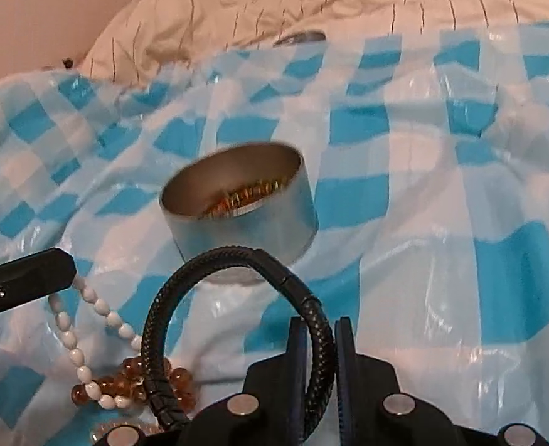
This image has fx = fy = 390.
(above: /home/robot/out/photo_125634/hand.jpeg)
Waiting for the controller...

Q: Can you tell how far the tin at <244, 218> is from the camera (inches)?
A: 8.4 inches
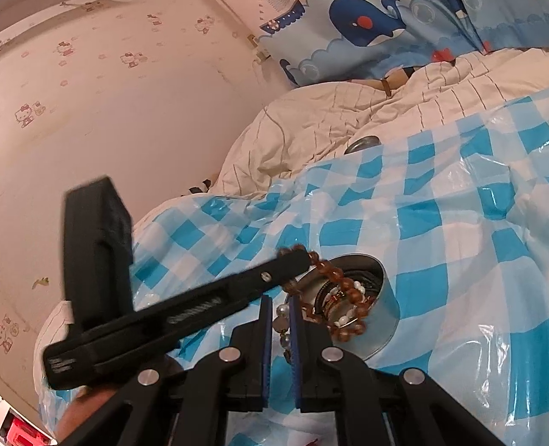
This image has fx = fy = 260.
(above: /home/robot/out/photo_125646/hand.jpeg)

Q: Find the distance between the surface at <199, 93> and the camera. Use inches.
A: 43.1 inches
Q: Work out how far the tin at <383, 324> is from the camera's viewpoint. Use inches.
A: 7.4 inches
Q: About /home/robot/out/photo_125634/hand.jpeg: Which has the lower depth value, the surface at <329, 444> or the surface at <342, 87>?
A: the surface at <329, 444>
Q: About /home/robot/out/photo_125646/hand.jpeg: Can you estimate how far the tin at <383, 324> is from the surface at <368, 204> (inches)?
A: 8.3 inches
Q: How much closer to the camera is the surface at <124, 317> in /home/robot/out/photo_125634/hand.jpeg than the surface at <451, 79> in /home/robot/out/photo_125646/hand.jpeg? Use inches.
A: 11.1 inches
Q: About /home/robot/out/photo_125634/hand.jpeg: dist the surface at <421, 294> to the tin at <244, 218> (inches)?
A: 4.1 inches
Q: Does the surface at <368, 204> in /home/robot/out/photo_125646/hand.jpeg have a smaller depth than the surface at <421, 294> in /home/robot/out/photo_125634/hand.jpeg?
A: no
